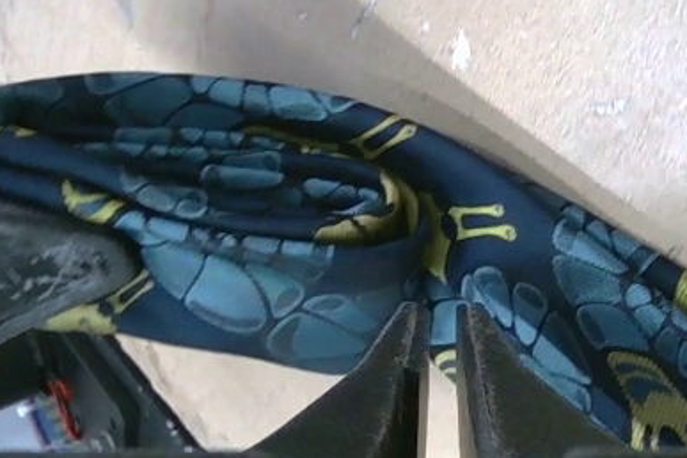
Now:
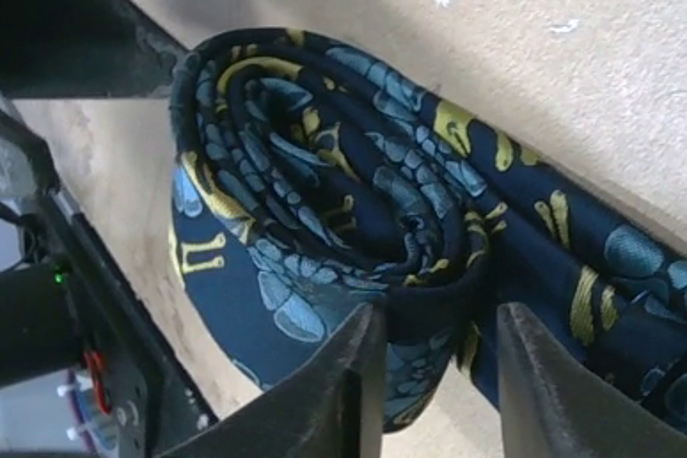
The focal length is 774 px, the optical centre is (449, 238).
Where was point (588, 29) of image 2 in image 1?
[638, 113]
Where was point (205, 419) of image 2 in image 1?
[188, 451]
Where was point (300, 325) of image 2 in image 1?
hidden
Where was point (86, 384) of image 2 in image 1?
[46, 404]
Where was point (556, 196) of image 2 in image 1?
moved
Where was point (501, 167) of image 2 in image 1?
moved
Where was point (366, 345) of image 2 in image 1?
on the gripper
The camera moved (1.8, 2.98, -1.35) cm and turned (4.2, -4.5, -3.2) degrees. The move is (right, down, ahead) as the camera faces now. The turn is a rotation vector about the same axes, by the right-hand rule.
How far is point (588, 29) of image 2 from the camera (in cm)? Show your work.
Same point in image 1: (638, 113)
Lens distortion: small
With the camera's turn undone = (638, 113) rotated by (-4.2, 4.5, 3.2) degrees = (707, 181)
Shift in y = 181 - 29 = 152 px
Pixels from centre = 181 - 238 = -57 px
Depth = (focal length × move down - pixels from centre × move ahead) / shift = (774 × 2.98 - (-57) × (-1.35)) / 152 = (2306.52 - 76.95) / 152 = 2229.57 / 152 = 14.7 cm
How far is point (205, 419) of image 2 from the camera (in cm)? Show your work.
Same point in image 1: (188, 451)
Lens distortion: small
With the camera's turn undone = (188, 451) rotated by (-4.2, 4.5, 3.2) degrees = (236, 494)
Shift in y = 494 - 419 = 75 px
Pixels from centre = 494 - 238 = 256 px
Depth = (focal length × move down - pixels from centre × move ahead) / shift = (774 × 2.98 - 256 × (-1.35)) / 75 = (2306.52 - (-345.6)) / 75 = 2652.12 / 75 = 35.4 cm
